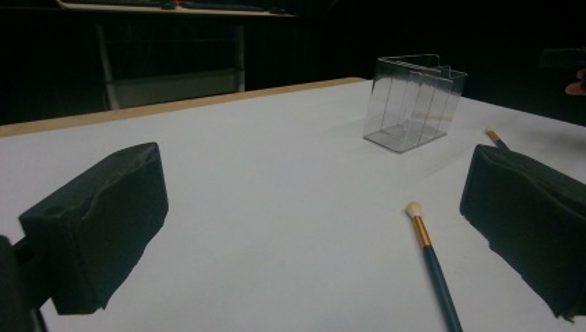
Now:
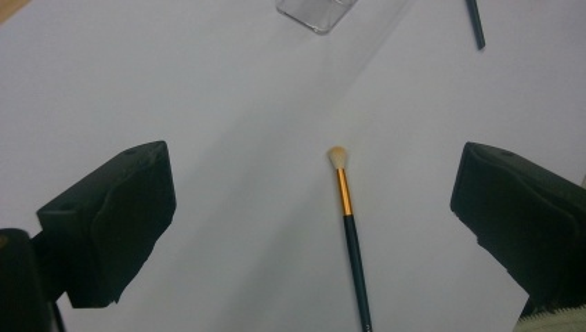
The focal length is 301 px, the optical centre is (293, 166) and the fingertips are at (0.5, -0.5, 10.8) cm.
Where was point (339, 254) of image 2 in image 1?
[419, 277]
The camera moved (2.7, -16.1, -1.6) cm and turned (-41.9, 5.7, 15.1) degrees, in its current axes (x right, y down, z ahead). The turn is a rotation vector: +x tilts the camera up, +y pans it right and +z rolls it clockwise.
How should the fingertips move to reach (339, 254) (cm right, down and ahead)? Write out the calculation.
Same point in image 1: (419, 277)
Lens distortion: small
Without the rotation = (419, 277) rotated by (41.9, -5.7, -15.1) degrees = (383, 15)
Parallax in y = 15 - 254 = -239 px
Pixels from centre = 15 - 166 = -151 px
Depth = (focal length · move down - pixels from centre · move ahead) / parallax = (301 · (-16.1) - (-151) · (-1.6)) / (-239) = (-4846.1 - 241.6) / (-239) = -5087.7 / (-239) = 21.3 cm
Right of the camera = (x - centre x) · depth / focal length = (339 - 293) · 21.3 / 301 = 3.3 cm
Down from the camera = (y - centre y) · depth / focal length = (254 - 166) · 21.3 / 301 = 6.2 cm
From the fingertips = (right, down, depth) - fingertips = (3.3, 6.2, 21.3) - (0.5, -0.5, 10.8) = (2.8, 6.7, 10.5) cm
Between the fingers? no
